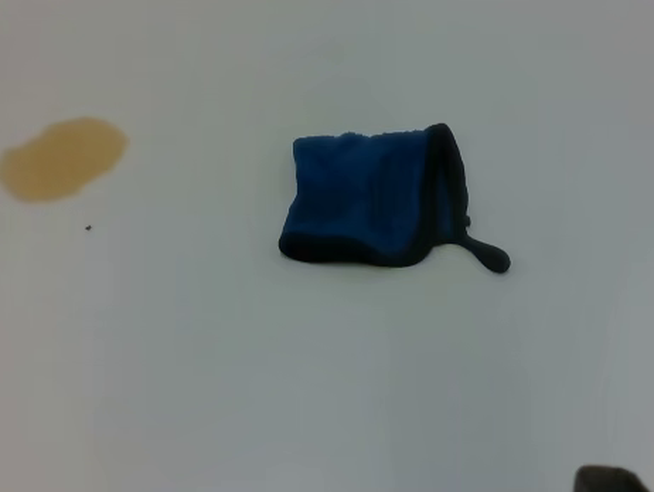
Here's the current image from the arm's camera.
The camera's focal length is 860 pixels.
tea stain in view ... yes
distance from camera to point (538, 183) (cm) ... 59.7
blue rag (x, y) ... (371, 199)
